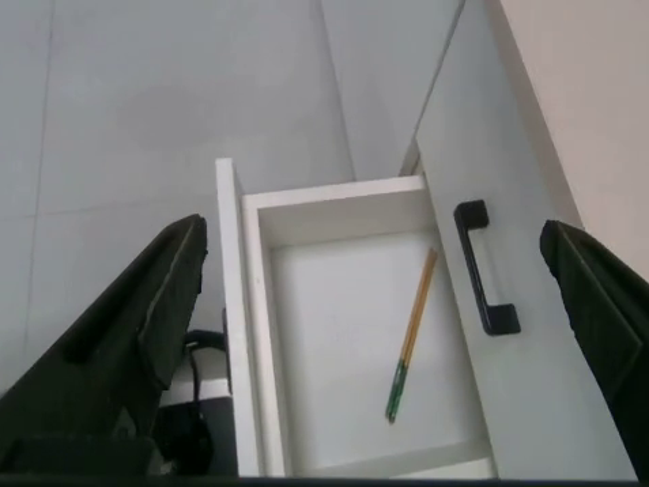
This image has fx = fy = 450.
Judging by eye, the spot at x=387, y=208 is 53.7 cm from the camera.
Between the spot at x=17, y=142 and the spot at x=274, y=242, the one more in the foreground is the spot at x=274, y=242.
In this image, the depth of the spot at x=444, y=325 is roughly 59.1 cm.
The spot at x=93, y=268 sits 103.5 cm from the camera.
